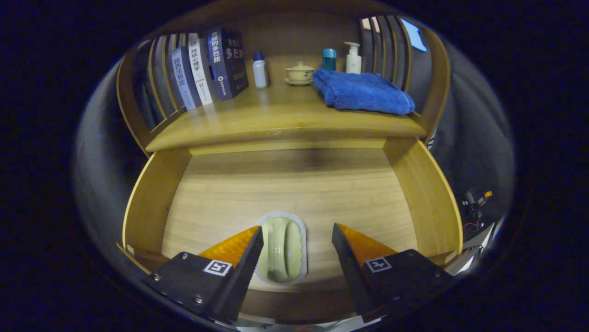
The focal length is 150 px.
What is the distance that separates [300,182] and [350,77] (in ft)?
0.885

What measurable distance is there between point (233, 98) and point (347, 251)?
40.4 centimetres

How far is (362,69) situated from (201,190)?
22.33 inches

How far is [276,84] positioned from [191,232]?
480 mm

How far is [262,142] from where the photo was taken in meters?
0.313

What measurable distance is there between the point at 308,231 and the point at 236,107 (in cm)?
29.4

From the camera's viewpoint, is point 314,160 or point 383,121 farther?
point 314,160

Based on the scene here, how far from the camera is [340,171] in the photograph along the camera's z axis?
0.293m

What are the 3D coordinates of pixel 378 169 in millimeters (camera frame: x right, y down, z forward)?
(173, -6, 294)

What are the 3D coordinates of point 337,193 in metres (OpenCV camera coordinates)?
(0.069, 0.044, 0.259)

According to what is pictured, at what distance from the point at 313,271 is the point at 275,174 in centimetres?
21.1

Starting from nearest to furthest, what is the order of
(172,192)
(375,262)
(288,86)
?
1. (375,262)
2. (172,192)
3. (288,86)

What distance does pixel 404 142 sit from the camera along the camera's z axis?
9.51 inches

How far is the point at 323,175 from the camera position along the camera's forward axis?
0.943 feet

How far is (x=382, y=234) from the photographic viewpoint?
0.661 feet

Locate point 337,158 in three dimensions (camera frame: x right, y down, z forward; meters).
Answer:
(0.083, -0.033, 0.316)

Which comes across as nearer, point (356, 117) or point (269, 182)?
point (356, 117)

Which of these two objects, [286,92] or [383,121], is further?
[286,92]

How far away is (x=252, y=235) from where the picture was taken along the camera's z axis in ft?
0.394

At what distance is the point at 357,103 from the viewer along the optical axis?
0.669 feet

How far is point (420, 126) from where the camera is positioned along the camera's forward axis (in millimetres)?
198

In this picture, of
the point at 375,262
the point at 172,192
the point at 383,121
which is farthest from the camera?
the point at 172,192

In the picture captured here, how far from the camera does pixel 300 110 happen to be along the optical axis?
8.89 inches
